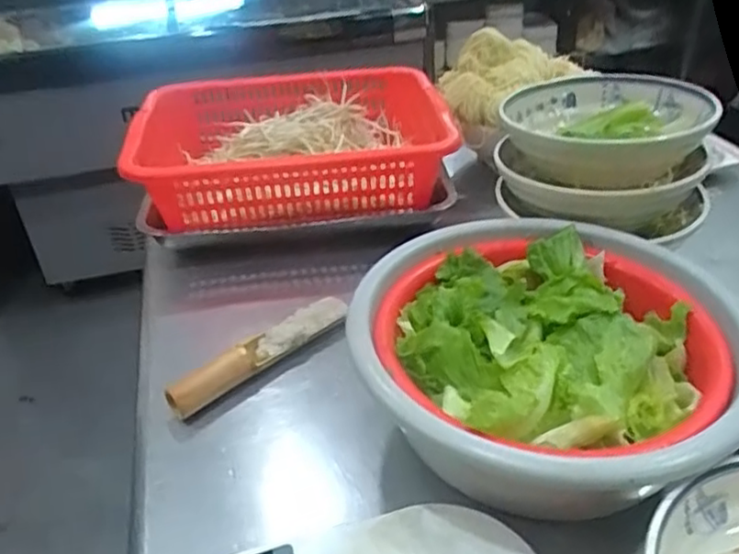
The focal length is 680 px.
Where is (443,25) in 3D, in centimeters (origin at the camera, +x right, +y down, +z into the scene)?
(27.5, -93.3, 250.9)

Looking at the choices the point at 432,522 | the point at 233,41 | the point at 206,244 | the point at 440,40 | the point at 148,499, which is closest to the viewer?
the point at 432,522

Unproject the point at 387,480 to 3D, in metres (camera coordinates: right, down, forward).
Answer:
(0.014, 0.157, 0.521)

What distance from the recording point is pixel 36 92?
1.668 metres

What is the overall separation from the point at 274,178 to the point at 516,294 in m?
0.323

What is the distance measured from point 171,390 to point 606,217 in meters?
0.450

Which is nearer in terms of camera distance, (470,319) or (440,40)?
(470,319)

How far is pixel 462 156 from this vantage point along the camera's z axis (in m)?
1.065

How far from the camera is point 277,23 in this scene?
7.152 ft

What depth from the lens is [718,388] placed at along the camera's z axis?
467 millimetres

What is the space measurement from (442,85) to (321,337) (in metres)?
0.491

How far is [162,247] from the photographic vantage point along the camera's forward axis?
2.686 ft

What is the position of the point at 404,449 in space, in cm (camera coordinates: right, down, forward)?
(2.8, 13.9, 54.1)

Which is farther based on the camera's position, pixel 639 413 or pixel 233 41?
pixel 233 41

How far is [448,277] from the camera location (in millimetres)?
612

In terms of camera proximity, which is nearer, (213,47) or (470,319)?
(470,319)

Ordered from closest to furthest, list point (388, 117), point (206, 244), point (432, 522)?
1. point (432, 522)
2. point (206, 244)
3. point (388, 117)

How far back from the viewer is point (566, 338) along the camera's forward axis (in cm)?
53.6

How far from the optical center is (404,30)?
2327 mm

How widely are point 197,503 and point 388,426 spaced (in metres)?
0.163

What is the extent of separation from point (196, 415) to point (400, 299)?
0.693ft

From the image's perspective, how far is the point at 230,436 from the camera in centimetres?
58.4

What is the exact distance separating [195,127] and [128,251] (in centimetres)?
120.8
